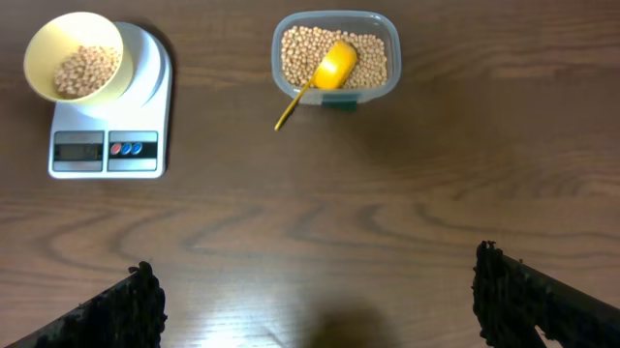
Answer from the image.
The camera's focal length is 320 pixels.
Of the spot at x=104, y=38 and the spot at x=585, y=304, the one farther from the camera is the spot at x=104, y=38.
